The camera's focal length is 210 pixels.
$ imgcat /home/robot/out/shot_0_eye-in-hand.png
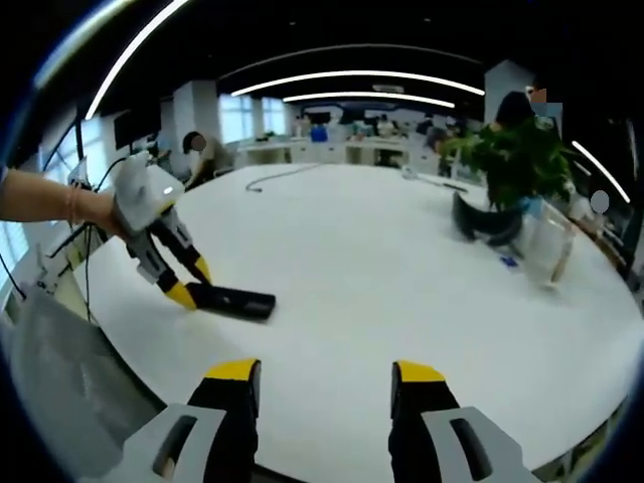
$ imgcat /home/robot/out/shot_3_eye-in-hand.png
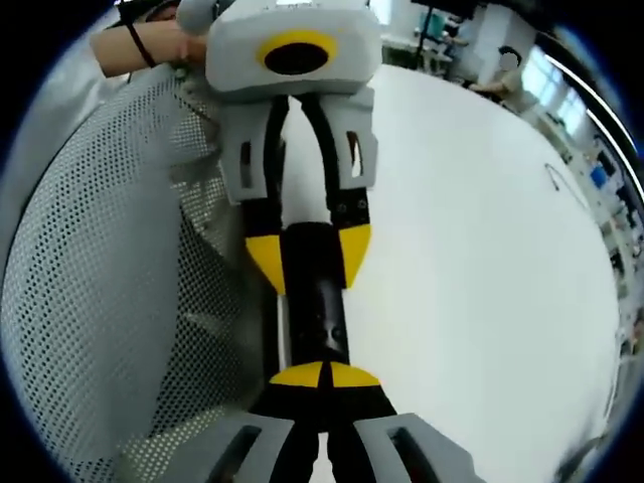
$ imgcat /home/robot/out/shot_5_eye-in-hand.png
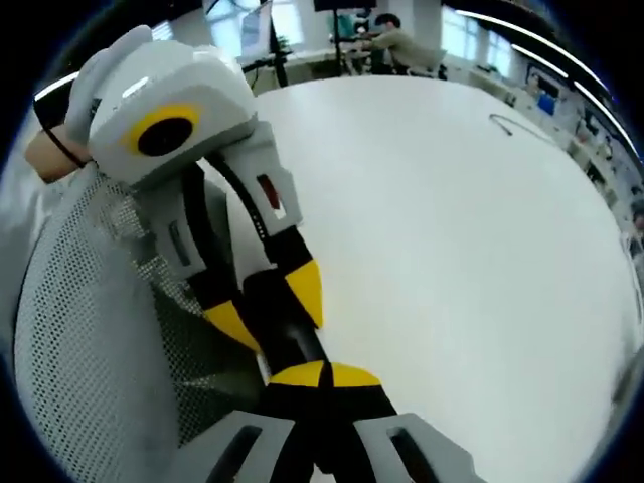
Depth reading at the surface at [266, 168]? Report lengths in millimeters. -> 102mm
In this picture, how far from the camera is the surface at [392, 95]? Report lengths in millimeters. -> 385mm
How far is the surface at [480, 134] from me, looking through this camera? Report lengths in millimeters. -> 279mm
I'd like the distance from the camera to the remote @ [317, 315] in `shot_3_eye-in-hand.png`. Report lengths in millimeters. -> 131mm
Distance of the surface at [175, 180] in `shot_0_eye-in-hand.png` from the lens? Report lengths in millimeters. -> 180mm
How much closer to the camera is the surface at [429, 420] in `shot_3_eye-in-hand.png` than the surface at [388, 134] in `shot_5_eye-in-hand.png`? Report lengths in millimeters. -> 159mm
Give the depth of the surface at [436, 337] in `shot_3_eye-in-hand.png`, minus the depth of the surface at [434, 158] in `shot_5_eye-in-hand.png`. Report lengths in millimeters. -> -94mm
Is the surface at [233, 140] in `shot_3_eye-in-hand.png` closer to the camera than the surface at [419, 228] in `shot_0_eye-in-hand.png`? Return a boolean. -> true
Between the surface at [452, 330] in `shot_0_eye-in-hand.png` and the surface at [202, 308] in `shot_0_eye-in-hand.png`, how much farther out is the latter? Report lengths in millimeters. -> 40mm
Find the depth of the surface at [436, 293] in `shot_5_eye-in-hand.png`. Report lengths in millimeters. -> 148mm
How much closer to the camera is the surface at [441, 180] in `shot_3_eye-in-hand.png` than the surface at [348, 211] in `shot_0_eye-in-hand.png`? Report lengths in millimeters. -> 298mm
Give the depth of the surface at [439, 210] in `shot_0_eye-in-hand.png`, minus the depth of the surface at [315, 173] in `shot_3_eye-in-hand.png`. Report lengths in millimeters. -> 318mm
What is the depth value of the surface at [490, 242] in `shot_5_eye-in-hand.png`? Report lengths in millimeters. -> 164mm
